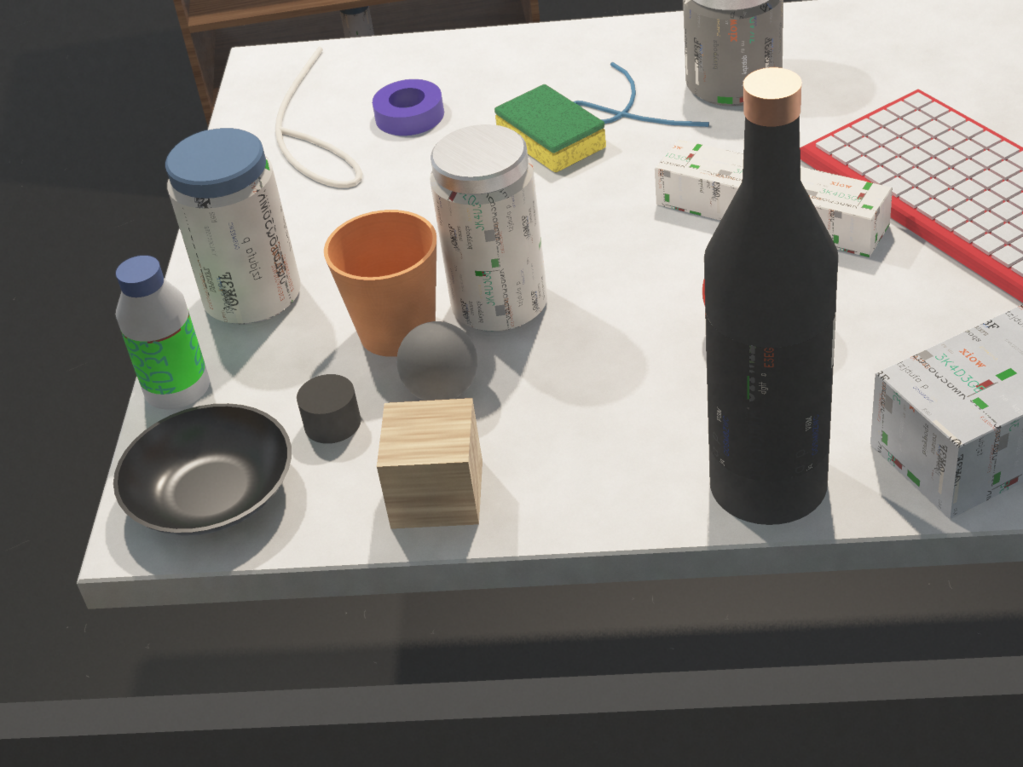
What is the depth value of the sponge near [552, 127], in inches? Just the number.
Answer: 51.6
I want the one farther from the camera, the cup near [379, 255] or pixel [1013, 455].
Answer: cup near [379, 255]
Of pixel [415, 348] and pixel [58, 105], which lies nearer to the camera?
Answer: pixel [415, 348]
